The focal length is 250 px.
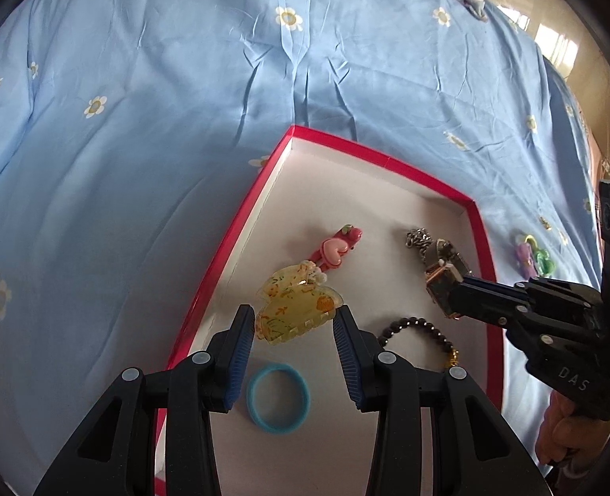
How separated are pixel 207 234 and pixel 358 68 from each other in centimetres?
34.9

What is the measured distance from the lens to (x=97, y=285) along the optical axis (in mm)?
125

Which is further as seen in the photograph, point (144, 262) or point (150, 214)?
point (150, 214)

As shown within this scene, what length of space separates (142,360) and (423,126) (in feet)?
1.391

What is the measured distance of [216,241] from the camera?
0.155 metres

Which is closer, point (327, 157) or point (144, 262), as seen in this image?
point (144, 262)

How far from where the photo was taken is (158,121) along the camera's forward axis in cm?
24.0

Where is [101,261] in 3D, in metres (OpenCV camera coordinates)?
(-0.153, 0.010, 0.137)

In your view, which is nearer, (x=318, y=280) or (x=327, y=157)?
(x=318, y=280)

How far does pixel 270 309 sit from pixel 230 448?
8.3 centimetres

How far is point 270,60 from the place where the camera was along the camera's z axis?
0.911 feet

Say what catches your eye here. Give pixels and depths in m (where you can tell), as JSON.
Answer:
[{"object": "blue hair tie", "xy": [278, 398]}, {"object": "pink clip", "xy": [336, 249], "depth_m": 0.163}, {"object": "black bead bracelet", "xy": [420, 330]}, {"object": "red box", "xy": [384, 157], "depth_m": 0.217}, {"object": "blue bedspread", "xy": [146, 148], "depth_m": 0.212}]

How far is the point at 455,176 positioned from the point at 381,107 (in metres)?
0.151

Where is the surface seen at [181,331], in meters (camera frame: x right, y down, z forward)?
(-0.057, 0.039, 0.100)

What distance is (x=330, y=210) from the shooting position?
0.196m

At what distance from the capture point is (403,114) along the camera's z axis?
314mm

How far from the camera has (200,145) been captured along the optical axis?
229 mm

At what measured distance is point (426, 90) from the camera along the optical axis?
1.083 feet
